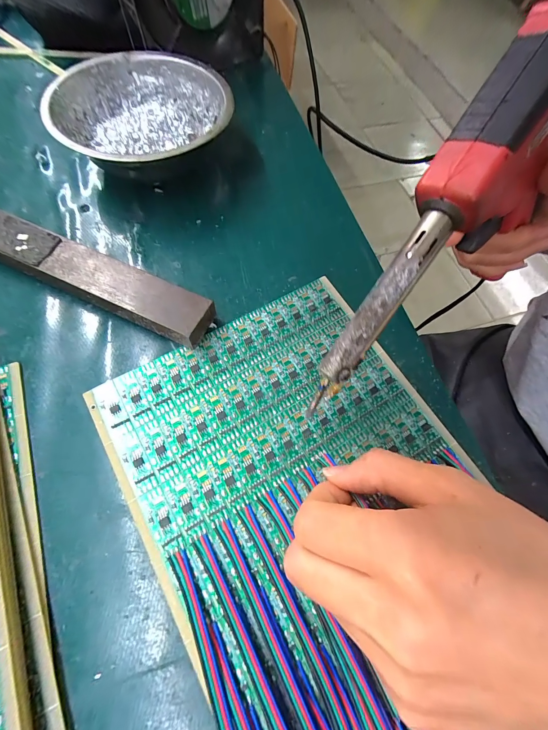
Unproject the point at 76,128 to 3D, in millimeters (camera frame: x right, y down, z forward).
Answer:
(-149, -179, 226)

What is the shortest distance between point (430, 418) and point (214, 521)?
0.433 ft

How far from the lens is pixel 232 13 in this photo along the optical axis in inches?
10.84

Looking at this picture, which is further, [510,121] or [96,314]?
[96,314]

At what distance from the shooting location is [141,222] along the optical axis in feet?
0.726

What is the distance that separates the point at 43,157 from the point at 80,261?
0.139 metres

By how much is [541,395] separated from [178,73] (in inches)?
15.03

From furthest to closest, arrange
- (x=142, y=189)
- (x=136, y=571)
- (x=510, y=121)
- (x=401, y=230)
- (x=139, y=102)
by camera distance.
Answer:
(x=401, y=230) → (x=139, y=102) → (x=142, y=189) → (x=136, y=571) → (x=510, y=121)

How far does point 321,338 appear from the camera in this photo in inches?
7.45

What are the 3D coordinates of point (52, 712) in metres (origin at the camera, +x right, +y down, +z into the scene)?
(-0.088, 0.138, 0.119)

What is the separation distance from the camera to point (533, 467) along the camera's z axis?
0.251m

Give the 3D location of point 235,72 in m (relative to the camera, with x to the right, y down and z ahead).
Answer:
(-0.039, -0.295, 0.302)

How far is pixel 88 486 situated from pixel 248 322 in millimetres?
125

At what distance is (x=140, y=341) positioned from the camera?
185 millimetres

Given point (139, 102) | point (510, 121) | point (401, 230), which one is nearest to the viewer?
point (510, 121)

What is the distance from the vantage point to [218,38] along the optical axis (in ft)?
0.945

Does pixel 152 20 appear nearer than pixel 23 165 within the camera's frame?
No

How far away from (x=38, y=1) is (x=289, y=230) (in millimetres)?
329

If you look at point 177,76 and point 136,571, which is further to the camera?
point 177,76

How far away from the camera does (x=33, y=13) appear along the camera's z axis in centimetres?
29.0

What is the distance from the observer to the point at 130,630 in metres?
0.133

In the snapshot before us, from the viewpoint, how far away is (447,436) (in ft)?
0.561

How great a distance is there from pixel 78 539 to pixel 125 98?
0.327 meters
